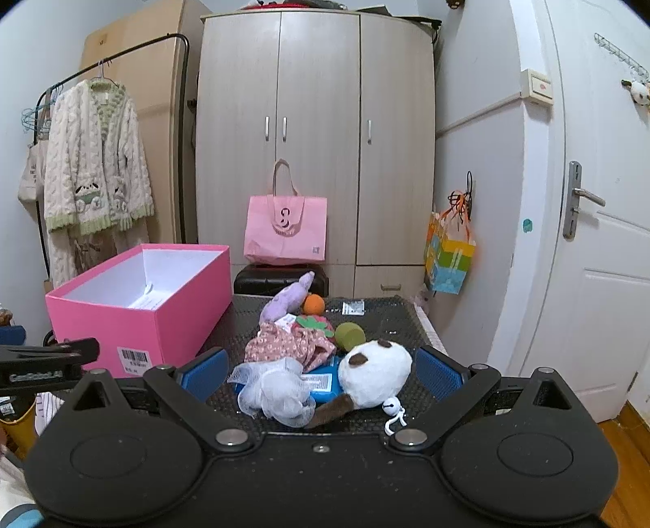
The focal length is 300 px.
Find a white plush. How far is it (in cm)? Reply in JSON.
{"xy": [378, 380], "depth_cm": 30.0}
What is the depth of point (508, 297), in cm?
73.1
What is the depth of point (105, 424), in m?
0.05
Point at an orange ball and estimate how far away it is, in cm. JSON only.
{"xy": [315, 305], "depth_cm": 51.5}
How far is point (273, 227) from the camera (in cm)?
115.7
